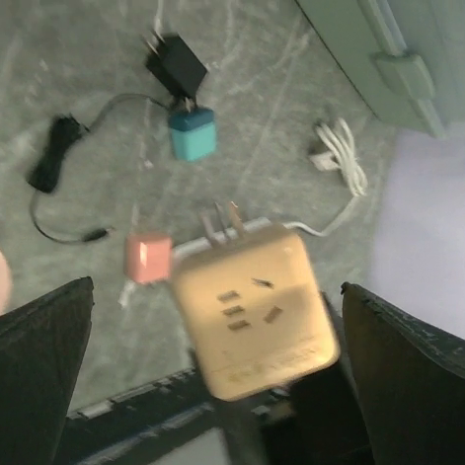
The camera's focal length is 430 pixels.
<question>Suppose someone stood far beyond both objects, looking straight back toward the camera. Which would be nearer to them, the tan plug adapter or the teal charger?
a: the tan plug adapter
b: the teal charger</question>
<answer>b: the teal charger</answer>
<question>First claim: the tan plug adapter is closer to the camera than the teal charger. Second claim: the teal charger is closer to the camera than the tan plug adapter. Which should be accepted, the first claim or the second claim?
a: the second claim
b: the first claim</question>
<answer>b: the first claim</answer>
